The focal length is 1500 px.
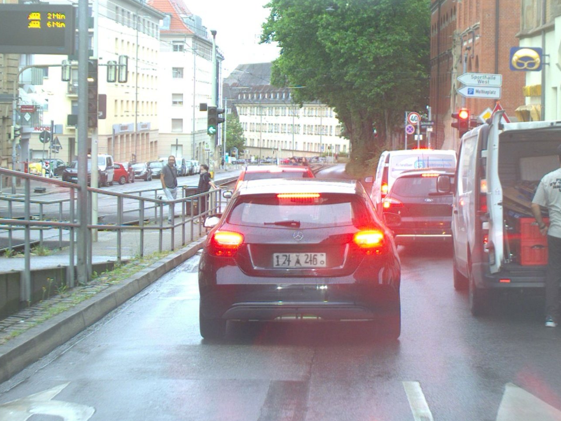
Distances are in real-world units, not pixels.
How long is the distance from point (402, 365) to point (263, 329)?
4.03 ft

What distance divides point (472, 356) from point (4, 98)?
6272 centimetres

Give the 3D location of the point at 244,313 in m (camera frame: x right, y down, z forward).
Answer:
(-0.30, 0.85, 12.58)

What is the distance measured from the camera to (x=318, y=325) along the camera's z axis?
12.7 metres

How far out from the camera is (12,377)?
34.6 feet

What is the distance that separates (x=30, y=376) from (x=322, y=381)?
87.8 inches

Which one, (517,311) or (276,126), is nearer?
(276,126)

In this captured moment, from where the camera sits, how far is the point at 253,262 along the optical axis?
12.6 m

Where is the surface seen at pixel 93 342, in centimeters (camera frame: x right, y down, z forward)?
(-172, 120, 1376)

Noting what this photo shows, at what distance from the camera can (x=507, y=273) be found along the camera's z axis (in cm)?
1430

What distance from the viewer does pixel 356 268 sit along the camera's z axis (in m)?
12.6

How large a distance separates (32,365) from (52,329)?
179 centimetres

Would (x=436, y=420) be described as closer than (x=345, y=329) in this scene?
Yes

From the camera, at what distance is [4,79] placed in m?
73.2

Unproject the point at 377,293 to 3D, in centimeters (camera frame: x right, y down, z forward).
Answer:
(81, 69, 1257)

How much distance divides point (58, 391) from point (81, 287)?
17.5 ft

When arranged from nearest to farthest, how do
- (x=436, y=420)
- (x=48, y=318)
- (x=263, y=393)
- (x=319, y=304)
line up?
(x=436, y=420), (x=263, y=393), (x=319, y=304), (x=48, y=318)

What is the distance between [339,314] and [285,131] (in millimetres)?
1583

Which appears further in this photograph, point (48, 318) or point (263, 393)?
point (48, 318)

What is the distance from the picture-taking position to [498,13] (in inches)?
2707

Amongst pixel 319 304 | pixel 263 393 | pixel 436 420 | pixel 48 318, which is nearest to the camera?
pixel 436 420

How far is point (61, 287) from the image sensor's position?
15.2m

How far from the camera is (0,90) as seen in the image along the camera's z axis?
2851 inches
